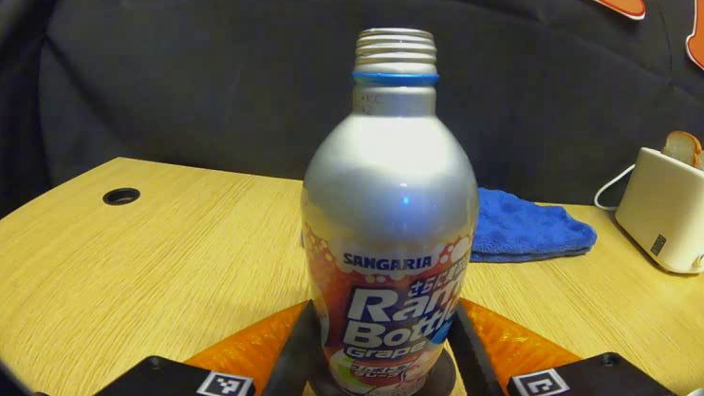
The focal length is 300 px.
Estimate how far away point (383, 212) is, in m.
0.079
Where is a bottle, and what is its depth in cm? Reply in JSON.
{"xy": [391, 186], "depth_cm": 7.9}
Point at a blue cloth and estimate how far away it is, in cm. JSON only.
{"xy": [526, 232], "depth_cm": 28.0}
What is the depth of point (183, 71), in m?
0.326
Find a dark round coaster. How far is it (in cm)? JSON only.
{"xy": [324, 386], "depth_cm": 12.1}
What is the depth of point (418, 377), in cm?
11.9
